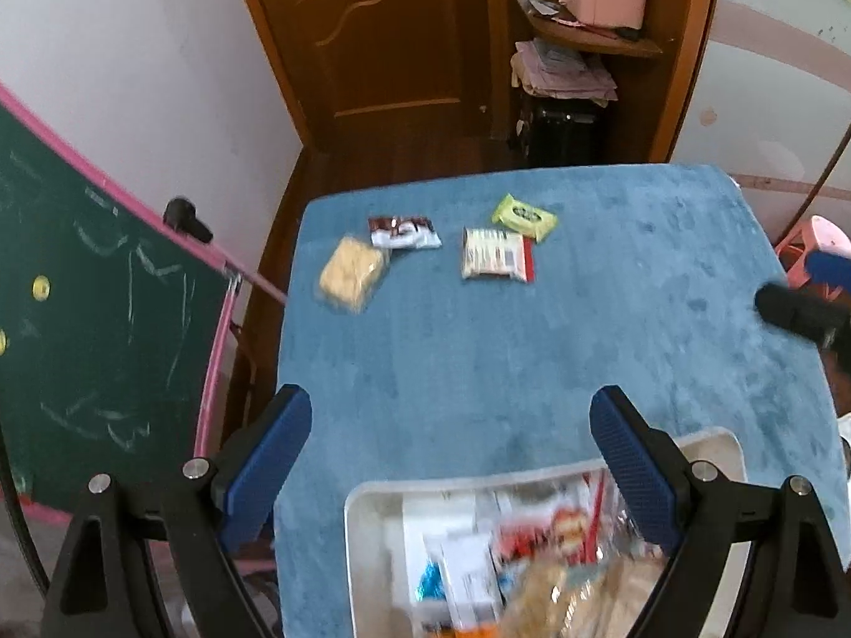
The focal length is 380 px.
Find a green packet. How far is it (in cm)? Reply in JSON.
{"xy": [519, 217], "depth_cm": 45.2}
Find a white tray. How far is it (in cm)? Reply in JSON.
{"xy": [388, 518], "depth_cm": 30.2}
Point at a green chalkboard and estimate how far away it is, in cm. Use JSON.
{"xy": [118, 295], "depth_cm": 41.6}
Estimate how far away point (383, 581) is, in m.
0.26
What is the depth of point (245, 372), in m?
1.09
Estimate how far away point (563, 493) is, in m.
0.27
